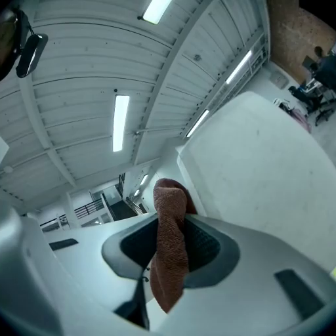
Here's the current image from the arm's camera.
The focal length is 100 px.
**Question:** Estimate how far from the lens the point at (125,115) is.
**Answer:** 139.9 cm.

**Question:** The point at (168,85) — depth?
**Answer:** 178.0 cm.

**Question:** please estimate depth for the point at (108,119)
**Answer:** 169.6 cm.

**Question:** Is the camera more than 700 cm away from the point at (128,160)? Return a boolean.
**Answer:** False

